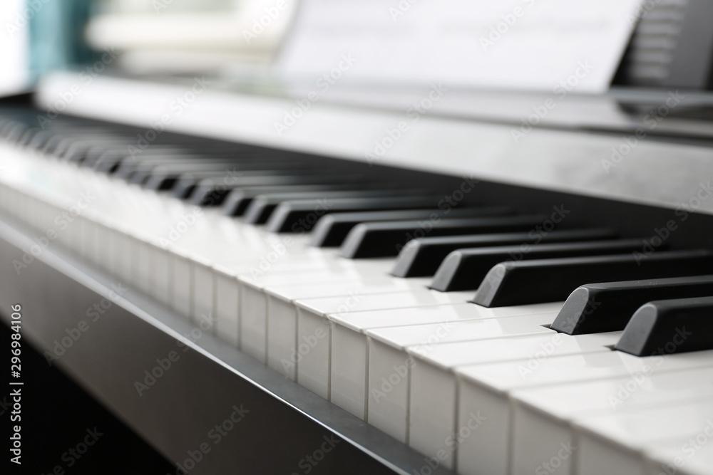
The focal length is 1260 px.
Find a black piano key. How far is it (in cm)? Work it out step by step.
Position in the image: (455, 269)
Endpoints: (391, 271), (612, 231)
Size in pixels = √((612 - 391)² + (271 - 231)²) = 225 px
True size ≈ 6.8 cm
Depth = focal length × true size / size in pixels = 1260 × 6.8 / 225 = 38.1 cm
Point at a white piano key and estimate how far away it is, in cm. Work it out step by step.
Position in the image: (365, 321)
Endpoints: (331, 366), (560, 304)
Size in pixels = √((560 - 331)² + (366 - 304)²) = 237 px
True size ≈ 6.1 cm
Depth = focal length × true size / size in pixels = 1260 × 6.1 / 237 = 32.4 cm
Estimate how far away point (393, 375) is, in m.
0.306
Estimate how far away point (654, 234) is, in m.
0.396
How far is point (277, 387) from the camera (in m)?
0.344
